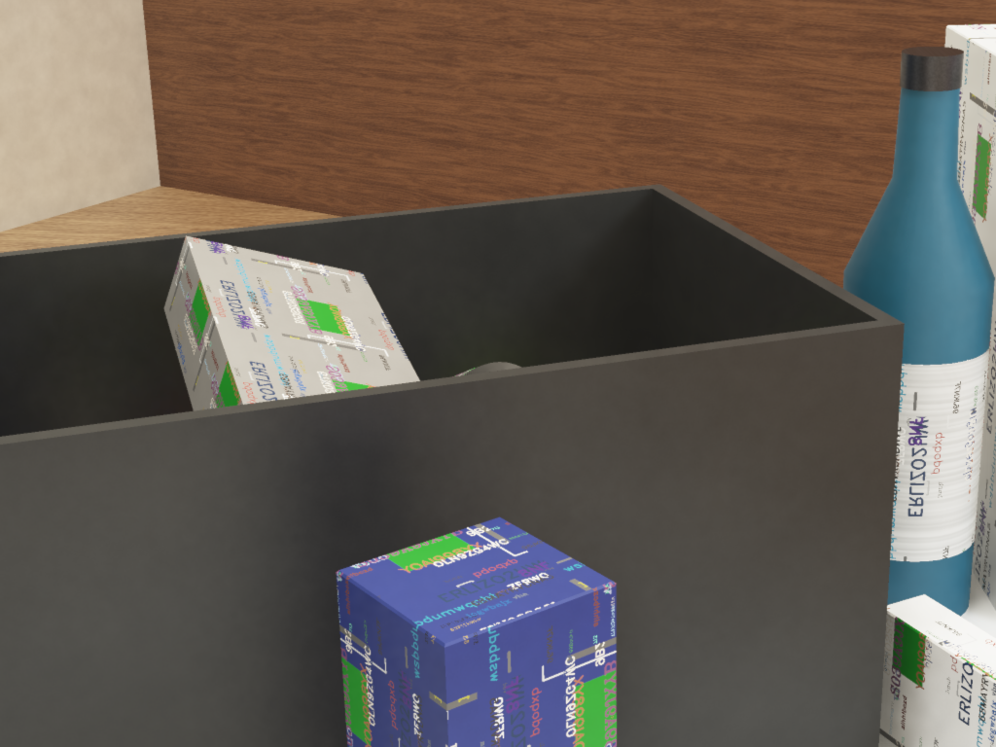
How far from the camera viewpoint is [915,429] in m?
0.861

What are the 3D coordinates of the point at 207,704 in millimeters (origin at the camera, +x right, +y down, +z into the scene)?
(-113, 128, 653)

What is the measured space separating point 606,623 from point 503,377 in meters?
0.124

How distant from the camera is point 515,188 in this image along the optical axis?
431.0 cm

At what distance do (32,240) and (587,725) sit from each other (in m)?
4.200

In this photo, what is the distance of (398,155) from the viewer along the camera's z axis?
4506 mm

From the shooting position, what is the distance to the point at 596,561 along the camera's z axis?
2.249 feet

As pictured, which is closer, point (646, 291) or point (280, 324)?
point (280, 324)

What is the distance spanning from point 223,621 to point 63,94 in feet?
14.175

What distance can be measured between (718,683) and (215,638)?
220 mm

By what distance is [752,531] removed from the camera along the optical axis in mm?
704

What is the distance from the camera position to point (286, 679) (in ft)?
2.165

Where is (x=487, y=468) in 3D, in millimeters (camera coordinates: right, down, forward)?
(-4, 37, 657)

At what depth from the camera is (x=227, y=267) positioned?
2.591ft

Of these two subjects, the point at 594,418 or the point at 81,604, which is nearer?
the point at 81,604

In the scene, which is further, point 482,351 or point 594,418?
point 482,351

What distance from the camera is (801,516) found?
0.709m
